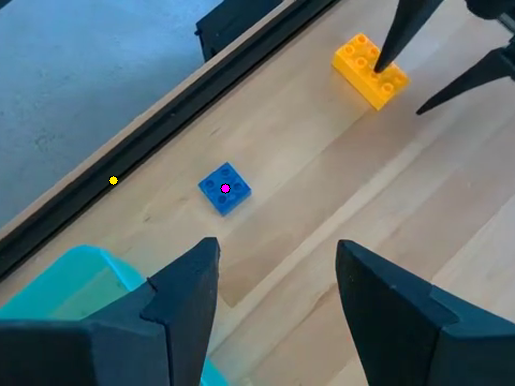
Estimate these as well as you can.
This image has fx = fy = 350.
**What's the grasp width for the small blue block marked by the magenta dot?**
34mm

